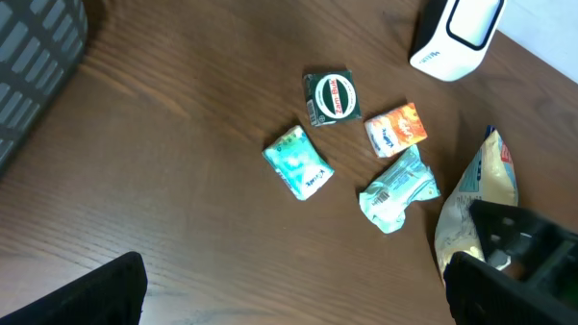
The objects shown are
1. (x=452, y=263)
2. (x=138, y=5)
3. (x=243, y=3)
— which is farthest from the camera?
(x=243, y=3)

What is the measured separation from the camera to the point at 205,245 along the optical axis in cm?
34.8

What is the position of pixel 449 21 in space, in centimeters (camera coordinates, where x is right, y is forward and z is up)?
(21.3, 40.7, 18.7)

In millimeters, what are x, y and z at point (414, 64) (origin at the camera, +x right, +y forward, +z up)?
(187, 458, 145)

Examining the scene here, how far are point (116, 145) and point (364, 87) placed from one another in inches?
12.45

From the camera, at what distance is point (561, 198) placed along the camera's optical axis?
56.3 centimetres

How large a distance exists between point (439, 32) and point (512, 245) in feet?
0.91

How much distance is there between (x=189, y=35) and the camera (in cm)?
36.0

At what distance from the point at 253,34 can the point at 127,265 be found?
0.35 meters

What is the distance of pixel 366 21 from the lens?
445 millimetres

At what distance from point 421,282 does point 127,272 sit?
447mm

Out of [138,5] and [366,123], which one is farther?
[366,123]

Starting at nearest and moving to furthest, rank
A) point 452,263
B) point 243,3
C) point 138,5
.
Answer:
1. point 452,263
2. point 138,5
3. point 243,3

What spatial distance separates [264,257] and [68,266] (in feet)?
0.65

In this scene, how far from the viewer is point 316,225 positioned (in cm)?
39.3

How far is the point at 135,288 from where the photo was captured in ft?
0.30

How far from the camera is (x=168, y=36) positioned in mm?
352

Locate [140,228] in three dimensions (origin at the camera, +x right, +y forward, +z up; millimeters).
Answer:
(-155, 327, -69)

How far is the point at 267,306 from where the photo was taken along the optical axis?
1.199ft

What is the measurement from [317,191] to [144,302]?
0.23 m

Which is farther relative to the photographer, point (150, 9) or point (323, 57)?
point (323, 57)

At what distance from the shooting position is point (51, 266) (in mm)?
299

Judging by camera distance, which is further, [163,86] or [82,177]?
[163,86]
